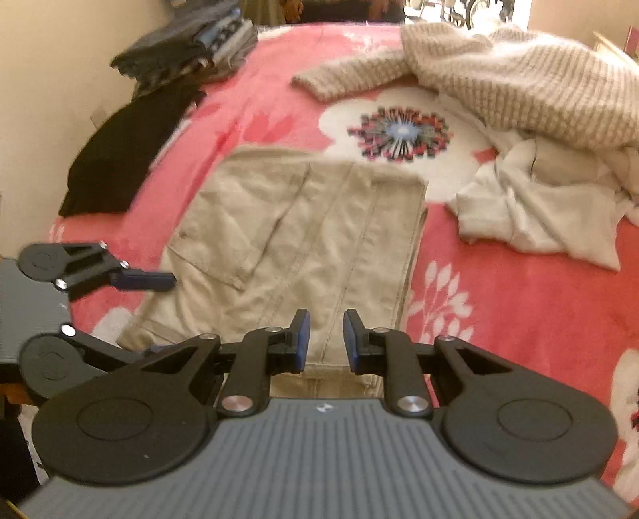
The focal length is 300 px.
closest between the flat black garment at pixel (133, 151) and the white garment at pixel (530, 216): the white garment
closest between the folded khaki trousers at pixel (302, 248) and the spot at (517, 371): the spot at (517, 371)
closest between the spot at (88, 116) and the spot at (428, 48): the spot at (428, 48)
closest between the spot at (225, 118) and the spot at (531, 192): the spot at (531, 192)
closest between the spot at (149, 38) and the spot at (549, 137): the spot at (549, 137)
